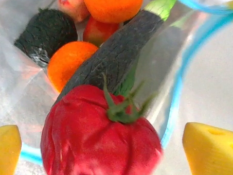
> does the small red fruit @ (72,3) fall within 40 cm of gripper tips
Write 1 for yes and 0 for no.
1
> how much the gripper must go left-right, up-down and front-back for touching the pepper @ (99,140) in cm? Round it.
0 cm left, 1 cm down and 1 cm forward.
